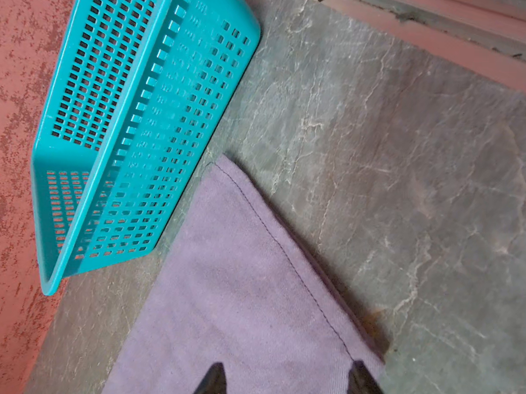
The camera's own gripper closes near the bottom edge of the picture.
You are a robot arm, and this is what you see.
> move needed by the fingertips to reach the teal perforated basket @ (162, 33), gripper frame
8.8 cm to the left; 9.7 cm up; 18.5 cm forward
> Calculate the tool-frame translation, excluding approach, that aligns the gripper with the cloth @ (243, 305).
3.5 cm to the left; 9.9 cm down
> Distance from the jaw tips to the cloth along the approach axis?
14.0 cm
